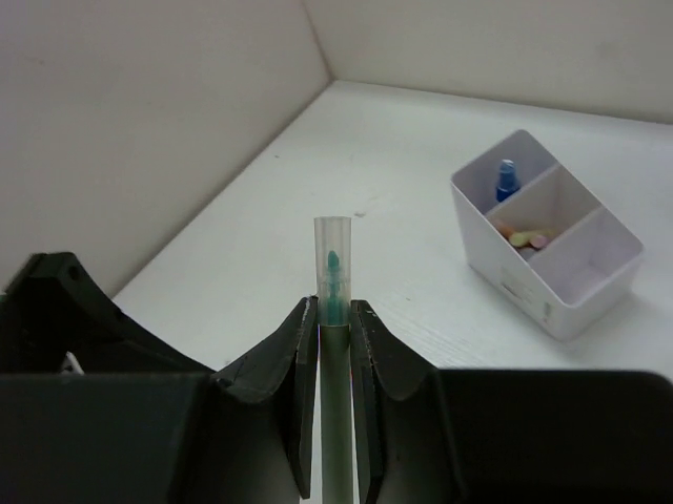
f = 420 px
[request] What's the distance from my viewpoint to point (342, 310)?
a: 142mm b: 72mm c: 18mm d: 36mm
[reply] a
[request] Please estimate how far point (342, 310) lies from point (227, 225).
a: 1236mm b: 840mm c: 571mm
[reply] c
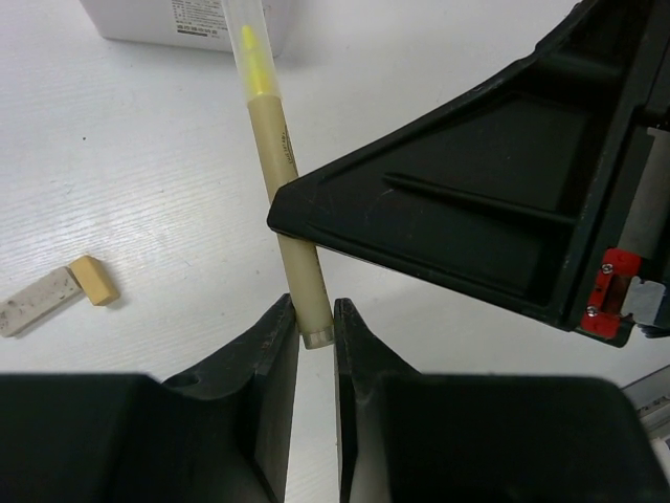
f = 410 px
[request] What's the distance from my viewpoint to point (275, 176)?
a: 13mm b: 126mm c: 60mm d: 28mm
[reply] b
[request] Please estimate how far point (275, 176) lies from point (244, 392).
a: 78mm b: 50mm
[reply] a
